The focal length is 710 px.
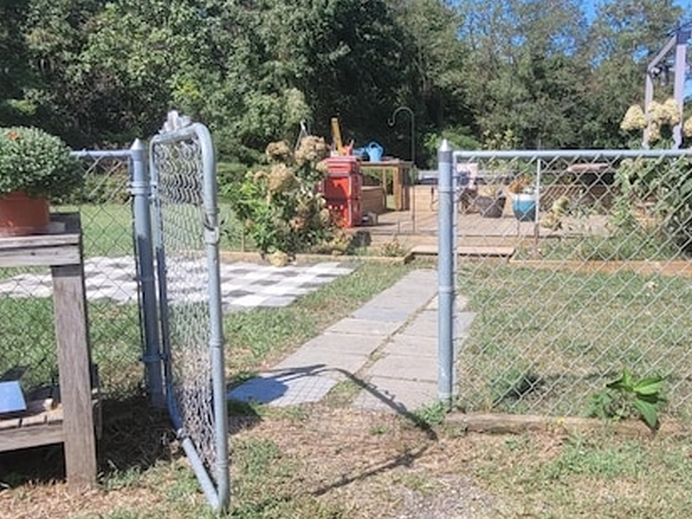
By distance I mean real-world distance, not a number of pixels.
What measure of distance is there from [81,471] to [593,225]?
23.8 ft

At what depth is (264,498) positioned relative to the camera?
2524mm

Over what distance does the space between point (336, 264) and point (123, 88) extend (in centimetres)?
1695

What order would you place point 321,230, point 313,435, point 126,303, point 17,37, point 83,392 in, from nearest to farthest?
point 83,392, point 313,435, point 126,303, point 321,230, point 17,37

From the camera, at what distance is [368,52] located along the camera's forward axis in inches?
888

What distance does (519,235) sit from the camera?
8.99m

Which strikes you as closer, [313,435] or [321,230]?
[313,435]

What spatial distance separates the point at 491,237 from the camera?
9.36 metres

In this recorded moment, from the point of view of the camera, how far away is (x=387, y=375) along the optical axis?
13.0 feet

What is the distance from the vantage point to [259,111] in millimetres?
20833

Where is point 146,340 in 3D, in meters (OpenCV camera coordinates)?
(-0.95, 0.39, 3.45)

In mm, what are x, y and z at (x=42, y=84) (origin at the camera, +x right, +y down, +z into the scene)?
(-8487, -4901, 20577)

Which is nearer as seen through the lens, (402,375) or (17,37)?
(402,375)

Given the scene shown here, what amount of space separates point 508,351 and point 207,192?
2726 mm

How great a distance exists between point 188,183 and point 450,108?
24.8 meters

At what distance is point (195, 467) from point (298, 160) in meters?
6.19

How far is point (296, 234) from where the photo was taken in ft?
27.7

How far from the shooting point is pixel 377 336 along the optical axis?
15.9ft

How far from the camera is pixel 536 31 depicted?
26.8 metres

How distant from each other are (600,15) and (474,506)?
96.6 feet

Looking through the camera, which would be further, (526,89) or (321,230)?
(526,89)

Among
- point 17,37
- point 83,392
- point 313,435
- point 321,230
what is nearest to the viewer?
point 83,392

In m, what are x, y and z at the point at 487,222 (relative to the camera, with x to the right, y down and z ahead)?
(2.35, -0.61, 11.60)
